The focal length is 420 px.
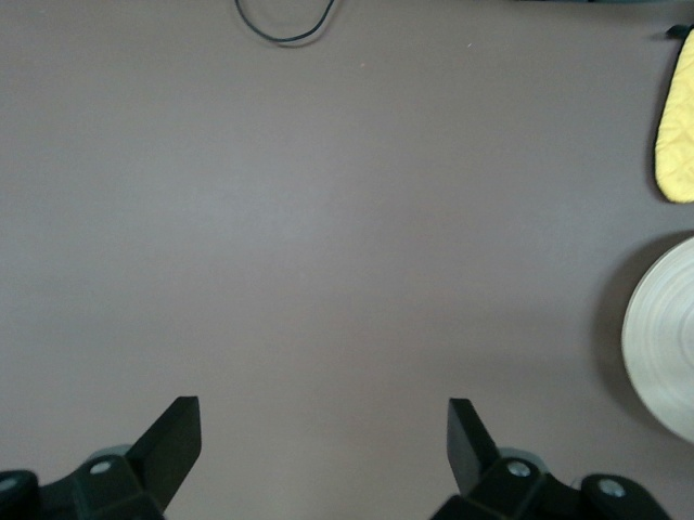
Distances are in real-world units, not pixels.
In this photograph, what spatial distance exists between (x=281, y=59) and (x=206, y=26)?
12.9cm

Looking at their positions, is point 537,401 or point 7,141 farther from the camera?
point 7,141

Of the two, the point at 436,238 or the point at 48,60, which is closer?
the point at 436,238

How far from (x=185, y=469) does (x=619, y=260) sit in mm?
633

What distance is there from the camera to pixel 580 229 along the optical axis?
59.4cm

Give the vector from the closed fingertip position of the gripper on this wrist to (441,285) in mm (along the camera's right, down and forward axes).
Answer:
(143, -32, 448)

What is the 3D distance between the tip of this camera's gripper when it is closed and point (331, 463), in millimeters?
531

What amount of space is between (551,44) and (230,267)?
0.566 metres

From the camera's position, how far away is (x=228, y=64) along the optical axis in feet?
2.076

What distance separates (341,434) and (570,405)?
339 mm

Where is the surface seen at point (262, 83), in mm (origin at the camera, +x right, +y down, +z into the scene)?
(-131, -272, 629)

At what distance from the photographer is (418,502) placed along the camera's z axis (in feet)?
2.056

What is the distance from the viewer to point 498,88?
23.53 inches

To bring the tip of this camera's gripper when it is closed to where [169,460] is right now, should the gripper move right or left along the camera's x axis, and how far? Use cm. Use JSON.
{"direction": "left", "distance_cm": 4.4}

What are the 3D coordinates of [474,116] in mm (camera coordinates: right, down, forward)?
(178, -213, 602)

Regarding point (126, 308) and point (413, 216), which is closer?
point (413, 216)

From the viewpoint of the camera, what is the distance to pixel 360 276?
0.622 m

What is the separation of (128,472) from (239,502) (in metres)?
0.647

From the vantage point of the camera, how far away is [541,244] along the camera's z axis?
59.9 cm

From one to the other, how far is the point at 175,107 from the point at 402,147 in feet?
1.164

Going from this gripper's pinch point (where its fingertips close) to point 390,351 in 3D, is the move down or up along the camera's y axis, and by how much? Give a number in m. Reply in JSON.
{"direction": "down", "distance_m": 0.066}

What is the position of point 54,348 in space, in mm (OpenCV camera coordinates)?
(-479, 135, 674)

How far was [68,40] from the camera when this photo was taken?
656 mm

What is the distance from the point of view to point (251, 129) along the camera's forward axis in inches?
24.90

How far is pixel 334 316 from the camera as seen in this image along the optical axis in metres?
0.628
